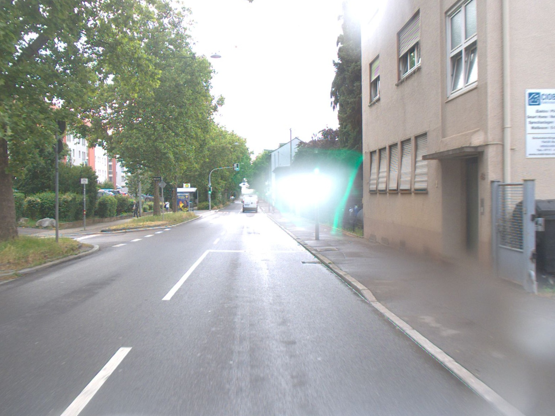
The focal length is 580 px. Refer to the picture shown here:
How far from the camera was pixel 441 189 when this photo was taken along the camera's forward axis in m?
13.7

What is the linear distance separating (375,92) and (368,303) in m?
13.4

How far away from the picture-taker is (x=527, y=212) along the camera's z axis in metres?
9.55

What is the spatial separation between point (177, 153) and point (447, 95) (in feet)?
99.1

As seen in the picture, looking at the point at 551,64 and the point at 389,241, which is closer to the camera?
the point at 551,64

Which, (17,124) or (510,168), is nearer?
(510,168)

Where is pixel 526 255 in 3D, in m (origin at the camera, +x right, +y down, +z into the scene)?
(4.12, 0.76, 9.74)

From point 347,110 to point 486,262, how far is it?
15383mm

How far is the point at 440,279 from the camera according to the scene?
36.0 ft

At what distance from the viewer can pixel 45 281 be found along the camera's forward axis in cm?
1107

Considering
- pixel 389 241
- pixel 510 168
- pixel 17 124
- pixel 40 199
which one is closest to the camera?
pixel 510 168

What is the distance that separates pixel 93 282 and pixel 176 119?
1132 inches

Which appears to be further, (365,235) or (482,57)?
(365,235)

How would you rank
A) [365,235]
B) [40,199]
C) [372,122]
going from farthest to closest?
[40,199], [365,235], [372,122]

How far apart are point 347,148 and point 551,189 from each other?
15369mm

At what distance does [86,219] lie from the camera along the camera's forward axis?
41.1 metres

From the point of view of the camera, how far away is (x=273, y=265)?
47.2 ft

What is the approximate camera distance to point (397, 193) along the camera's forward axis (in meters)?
17.7

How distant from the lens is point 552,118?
10.8 meters

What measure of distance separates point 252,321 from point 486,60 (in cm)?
738

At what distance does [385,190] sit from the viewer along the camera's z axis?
19.2 metres

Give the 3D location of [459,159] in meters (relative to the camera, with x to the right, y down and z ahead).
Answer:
(4.15, -1.07, 13.35)

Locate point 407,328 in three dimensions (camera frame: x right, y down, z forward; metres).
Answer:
(1.61, 1.43, 7.28)
